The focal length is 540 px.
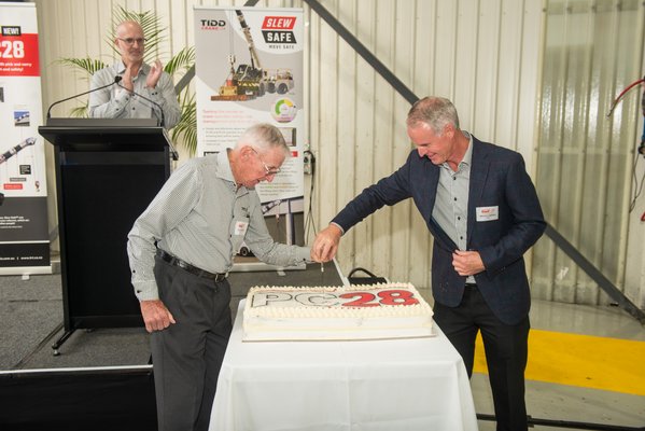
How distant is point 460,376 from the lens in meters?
1.53

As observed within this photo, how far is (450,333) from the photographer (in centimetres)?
227

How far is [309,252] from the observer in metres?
2.18

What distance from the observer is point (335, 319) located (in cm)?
167

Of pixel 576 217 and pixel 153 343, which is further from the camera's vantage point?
pixel 576 217

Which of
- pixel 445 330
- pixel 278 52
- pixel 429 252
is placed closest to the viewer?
pixel 445 330

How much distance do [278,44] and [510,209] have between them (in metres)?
3.00

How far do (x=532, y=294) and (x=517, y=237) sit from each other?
3.53 m

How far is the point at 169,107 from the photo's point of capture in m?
3.20

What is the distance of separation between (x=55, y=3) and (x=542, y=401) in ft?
17.8

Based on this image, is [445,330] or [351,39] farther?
[351,39]

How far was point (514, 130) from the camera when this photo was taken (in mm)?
5220

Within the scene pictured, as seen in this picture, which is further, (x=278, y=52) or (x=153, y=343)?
(x=278, y=52)

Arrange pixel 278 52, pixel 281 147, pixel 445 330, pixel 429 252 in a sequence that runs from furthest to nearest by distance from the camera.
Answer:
pixel 429 252
pixel 278 52
pixel 445 330
pixel 281 147

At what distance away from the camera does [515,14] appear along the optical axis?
5.12m

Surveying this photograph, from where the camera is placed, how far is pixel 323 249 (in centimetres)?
212

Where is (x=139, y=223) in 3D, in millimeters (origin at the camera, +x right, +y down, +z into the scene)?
(-624, 27, 1844)

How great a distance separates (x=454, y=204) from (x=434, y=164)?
7.7 inches

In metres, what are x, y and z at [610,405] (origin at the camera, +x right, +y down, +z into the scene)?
(1.63, 1.08, 3.06)

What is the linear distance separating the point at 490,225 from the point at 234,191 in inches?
38.9

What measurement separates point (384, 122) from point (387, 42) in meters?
0.78

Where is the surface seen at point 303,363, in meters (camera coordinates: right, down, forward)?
(-0.05, 0.41, 1.49)

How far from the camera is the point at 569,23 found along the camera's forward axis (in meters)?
4.81
